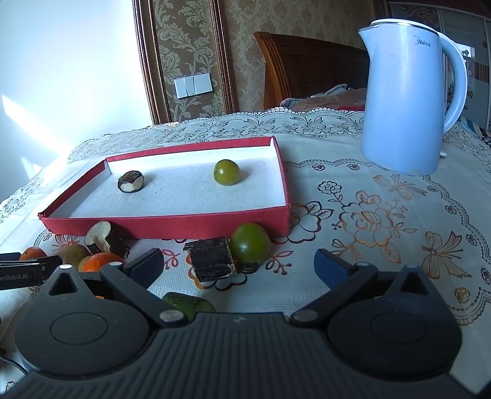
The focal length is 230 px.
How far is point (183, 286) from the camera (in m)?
0.173
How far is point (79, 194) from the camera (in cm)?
31.0
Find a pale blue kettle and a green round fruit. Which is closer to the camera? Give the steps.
Pale blue kettle: at (406, 122), depth ≈ 24.7 cm
Green round fruit: at (249, 240), depth ≈ 17.0 cm
Depths: 17.0 < 24.7
Closer to the camera: green round fruit
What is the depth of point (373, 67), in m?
0.264
